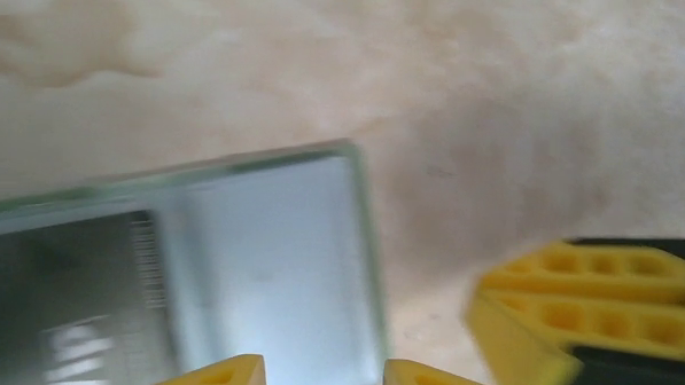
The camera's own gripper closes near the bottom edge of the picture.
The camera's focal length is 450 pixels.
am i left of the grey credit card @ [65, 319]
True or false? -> false
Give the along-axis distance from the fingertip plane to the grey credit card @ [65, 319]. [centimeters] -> About 2.8cm.
